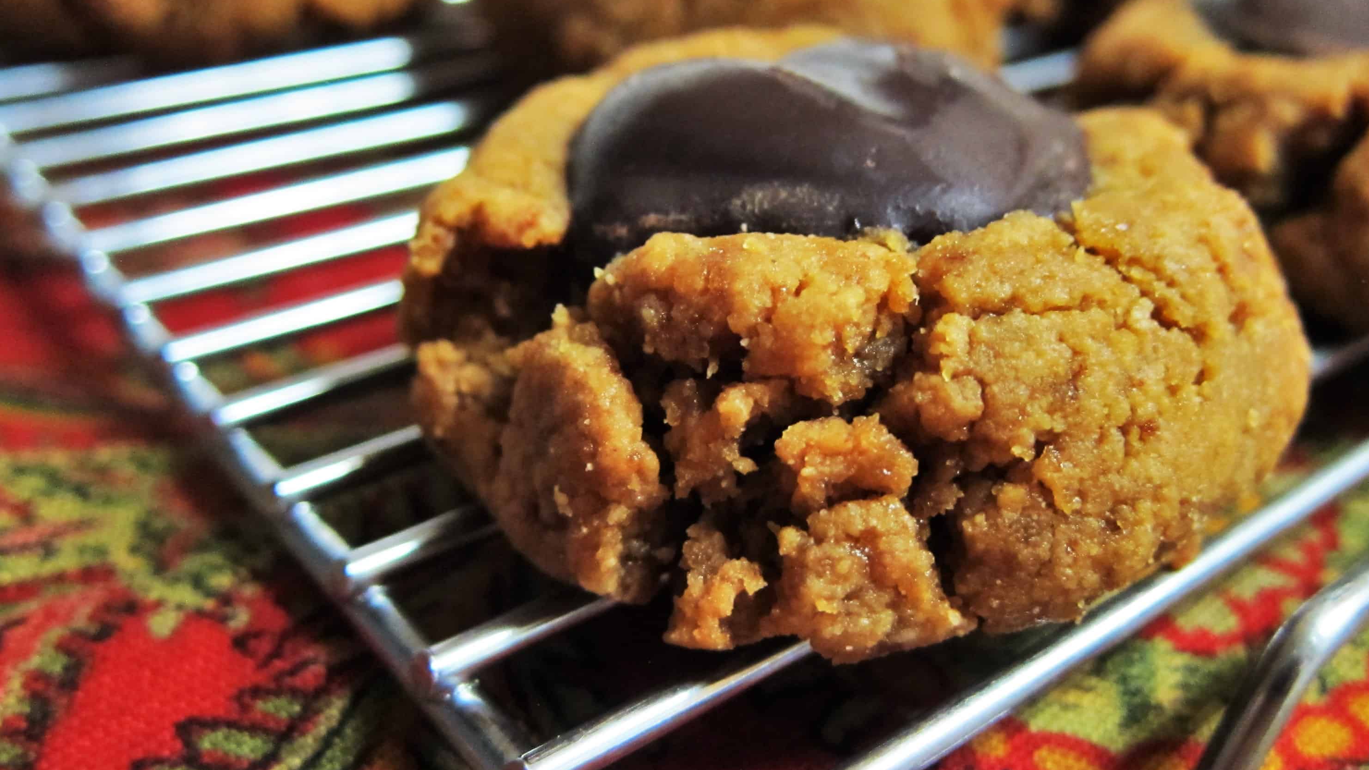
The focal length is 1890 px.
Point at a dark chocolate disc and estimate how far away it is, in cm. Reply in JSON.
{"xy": [814, 151], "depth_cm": 11.0}
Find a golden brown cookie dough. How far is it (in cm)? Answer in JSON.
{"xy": [853, 385], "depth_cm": 10.3}
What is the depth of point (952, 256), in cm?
10.5
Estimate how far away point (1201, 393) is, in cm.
10.7
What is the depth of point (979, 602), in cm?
10.4
